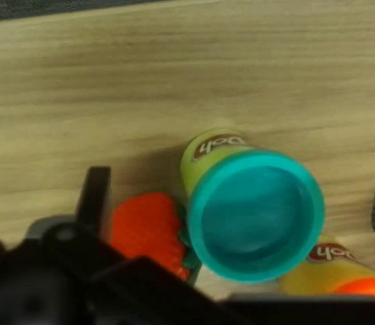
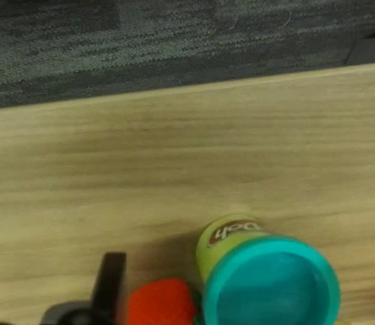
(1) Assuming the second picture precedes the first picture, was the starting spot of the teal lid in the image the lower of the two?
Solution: Yes
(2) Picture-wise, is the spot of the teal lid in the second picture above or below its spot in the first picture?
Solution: Below
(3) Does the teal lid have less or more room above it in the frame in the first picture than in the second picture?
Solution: Less
